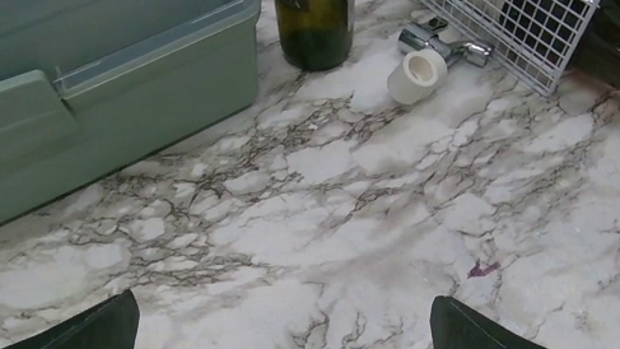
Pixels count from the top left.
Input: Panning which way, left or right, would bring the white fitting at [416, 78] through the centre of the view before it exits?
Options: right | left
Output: right
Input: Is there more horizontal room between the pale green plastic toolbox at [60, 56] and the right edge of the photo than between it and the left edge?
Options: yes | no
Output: yes
